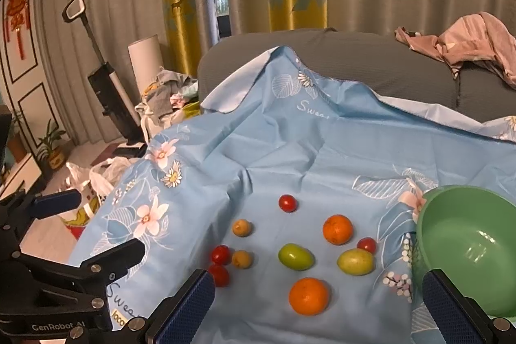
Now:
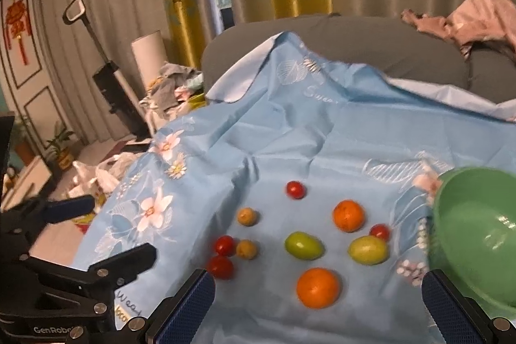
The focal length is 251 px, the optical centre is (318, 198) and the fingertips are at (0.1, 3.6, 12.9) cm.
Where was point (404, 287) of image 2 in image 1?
[389, 296]
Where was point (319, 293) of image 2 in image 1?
[311, 301]
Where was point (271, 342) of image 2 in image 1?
out of view
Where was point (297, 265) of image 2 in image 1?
[289, 275]
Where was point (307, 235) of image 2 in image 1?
[299, 247]
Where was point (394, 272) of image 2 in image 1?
[379, 283]
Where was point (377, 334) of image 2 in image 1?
[366, 339]
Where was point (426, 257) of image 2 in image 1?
[410, 269]
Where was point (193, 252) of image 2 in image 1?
[190, 260]
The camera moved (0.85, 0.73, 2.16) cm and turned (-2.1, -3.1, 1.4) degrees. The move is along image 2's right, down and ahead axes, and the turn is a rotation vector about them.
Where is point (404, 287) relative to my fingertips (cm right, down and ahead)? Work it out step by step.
Same point in image 1: (389, 296)
Lens distortion: too large to triangulate
Estimated depth ≈ 24.4 cm
Right of the camera ≈ 9.1 cm
Down from the camera ≈ 9.4 cm
Offset = (right, down, depth) - fingertips = (9.1, 9.4, 24.4) - (0.1, 3.6, 12.9) = (9.0, 5.8, 11.5) cm
Between the fingers? no
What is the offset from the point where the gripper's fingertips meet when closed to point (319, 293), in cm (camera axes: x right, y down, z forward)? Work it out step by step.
Same point in image 1: (311, 301)
Lens distortion: small
With the camera's turn undone = (311, 301) rotated by (2.1, 3.1, -1.4) degrees = (327, 290)
Parallax in x = 327 - 319 = 8 px, too small to triangulate
Estimated depth ≈ 24.2 cm
Right of the camera ≈ 0.1 cm
Down from the camera ≈ 9.7 cm
Offset = (right, down, depth) - fingertips = (0.1, 9.7, 24.2) - (0.1, 3.6, 12.9) = (0.0, 6.1, 11.3) cm
Between the fingers? no
